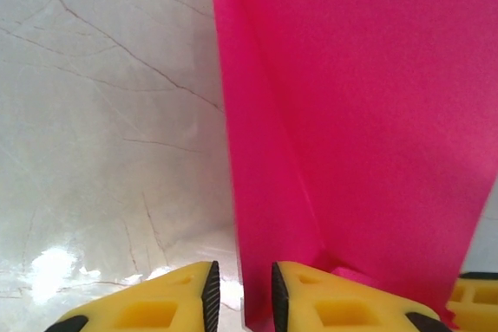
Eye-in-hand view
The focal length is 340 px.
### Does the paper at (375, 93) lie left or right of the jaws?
right

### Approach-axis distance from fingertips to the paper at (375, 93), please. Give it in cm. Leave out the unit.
3.1

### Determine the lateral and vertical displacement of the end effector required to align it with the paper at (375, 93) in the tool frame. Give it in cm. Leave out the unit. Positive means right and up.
(3.9, 4.3)

